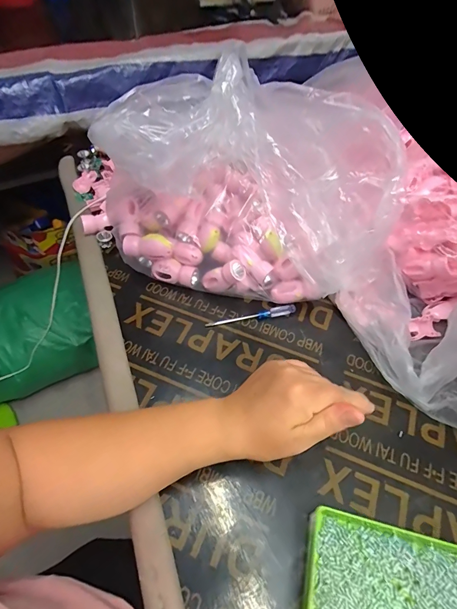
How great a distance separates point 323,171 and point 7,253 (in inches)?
43.19

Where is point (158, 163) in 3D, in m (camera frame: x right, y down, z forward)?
(-0.076, -0.153, 0.368)

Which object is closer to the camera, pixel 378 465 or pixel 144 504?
pixel 144 504

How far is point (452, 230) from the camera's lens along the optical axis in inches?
16.74

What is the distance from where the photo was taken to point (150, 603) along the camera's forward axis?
292 millimetres

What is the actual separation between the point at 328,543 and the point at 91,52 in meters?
0.944

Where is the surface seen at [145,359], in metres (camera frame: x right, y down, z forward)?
(-0.107, 0.070, 0.434)

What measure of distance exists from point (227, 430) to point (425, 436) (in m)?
0.245

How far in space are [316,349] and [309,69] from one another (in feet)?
2.464

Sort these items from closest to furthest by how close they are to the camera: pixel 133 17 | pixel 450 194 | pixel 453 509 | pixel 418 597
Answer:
pixel 418 597
pixel 453 509
pixel 450 194
pixel 133 17

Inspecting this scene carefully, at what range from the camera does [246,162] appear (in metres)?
0.406

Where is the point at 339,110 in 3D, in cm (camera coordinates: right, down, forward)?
(12.3, -21.5, 37.4)

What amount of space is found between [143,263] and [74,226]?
0.507ft

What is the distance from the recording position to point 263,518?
1.118 feet

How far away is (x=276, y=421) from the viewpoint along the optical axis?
29.3cm

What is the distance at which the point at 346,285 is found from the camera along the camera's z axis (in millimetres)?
460

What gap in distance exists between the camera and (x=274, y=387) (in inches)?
12.00

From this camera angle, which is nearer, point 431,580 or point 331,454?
point 431,580

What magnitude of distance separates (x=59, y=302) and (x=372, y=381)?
0.889m

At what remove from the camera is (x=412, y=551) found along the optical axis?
313 mm

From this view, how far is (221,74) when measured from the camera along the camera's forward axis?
0.329 meters

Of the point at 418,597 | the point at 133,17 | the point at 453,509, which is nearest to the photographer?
the point at 418,597

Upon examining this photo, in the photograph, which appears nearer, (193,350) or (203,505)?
(203,505)
